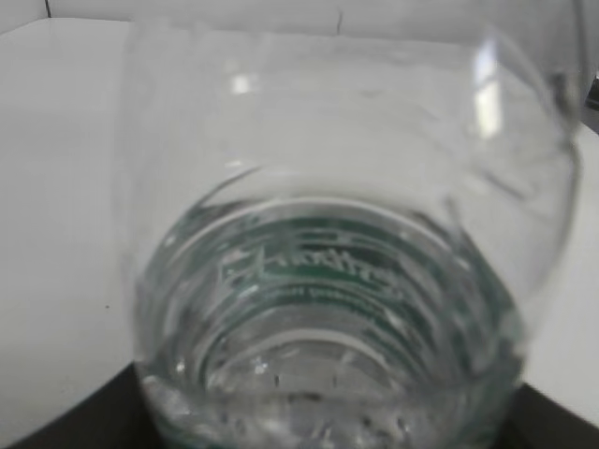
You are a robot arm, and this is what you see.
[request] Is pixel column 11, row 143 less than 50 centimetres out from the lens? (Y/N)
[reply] Y
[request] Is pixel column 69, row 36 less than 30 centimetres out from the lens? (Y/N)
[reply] N
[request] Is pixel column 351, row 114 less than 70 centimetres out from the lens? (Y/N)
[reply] Y
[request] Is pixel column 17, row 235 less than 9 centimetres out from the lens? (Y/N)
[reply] N
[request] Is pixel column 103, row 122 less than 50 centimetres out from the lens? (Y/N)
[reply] Y
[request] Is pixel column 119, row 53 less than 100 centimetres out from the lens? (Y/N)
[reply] Y
